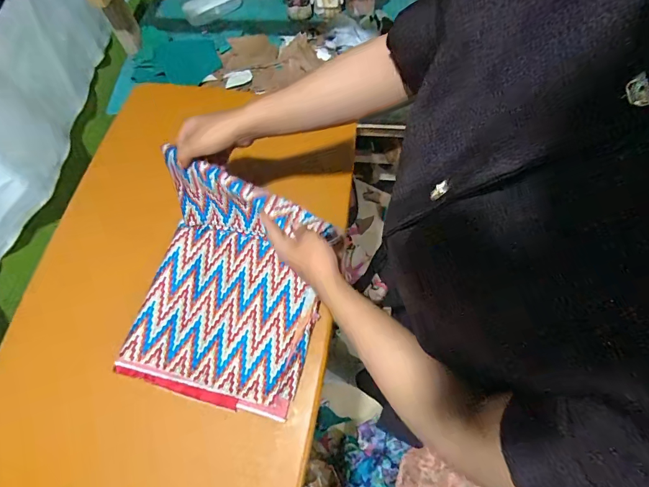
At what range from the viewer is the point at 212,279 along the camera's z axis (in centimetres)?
57.8

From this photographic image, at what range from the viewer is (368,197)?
1.45 metres

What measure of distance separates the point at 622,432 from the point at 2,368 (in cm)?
72.7

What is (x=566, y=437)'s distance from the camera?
0.779 ft

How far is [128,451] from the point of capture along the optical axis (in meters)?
0.54

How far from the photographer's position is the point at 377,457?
3.570 ft

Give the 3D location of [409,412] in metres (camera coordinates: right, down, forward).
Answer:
(0.072, 0.145, 0.317)

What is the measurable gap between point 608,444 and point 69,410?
0.66m

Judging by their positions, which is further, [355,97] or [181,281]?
[181,281]

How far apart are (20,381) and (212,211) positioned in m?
0.38

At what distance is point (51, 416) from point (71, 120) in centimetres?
61.8

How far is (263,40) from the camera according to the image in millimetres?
941

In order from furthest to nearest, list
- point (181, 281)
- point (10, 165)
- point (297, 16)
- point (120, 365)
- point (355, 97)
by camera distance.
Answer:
point (297, 16) > point (10, 165) > point (181, 281) > point (120, 365) > point (355, 97)

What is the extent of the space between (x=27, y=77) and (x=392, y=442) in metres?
1.29

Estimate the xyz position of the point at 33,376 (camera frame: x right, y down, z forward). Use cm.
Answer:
(-44.5, 20.2, 54.4)

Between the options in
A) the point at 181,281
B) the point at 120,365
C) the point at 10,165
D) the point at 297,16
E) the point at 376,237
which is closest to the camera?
the point at 120,365

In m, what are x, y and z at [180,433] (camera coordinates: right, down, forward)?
(-0.228, 0.299, 0.570)

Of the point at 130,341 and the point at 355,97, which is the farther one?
the point at 130,341

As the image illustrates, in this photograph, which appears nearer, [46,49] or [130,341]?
[130,341]

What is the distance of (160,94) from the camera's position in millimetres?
730

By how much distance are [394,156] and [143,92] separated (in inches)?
26.61

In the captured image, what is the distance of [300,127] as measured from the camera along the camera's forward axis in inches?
18.01

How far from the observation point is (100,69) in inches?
35.47
